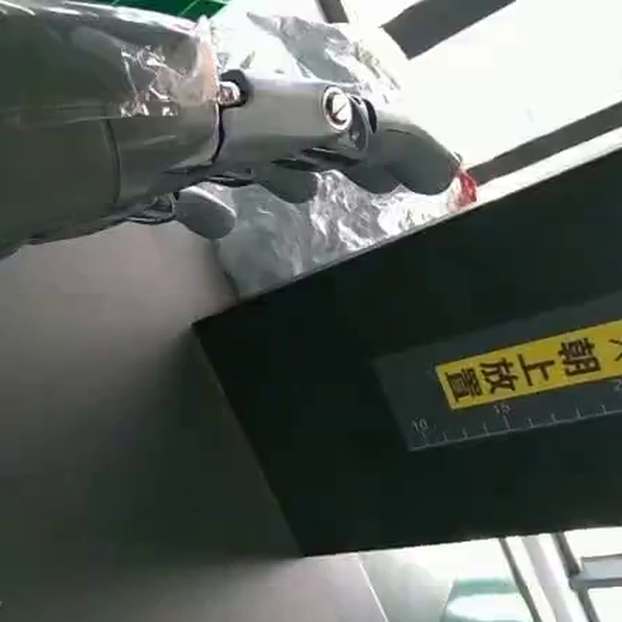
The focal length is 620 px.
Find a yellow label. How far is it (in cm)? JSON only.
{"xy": [615, 349], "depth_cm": 21.5}
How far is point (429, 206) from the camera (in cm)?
43.5
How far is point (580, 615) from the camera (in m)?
1.879
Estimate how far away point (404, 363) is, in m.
0.257
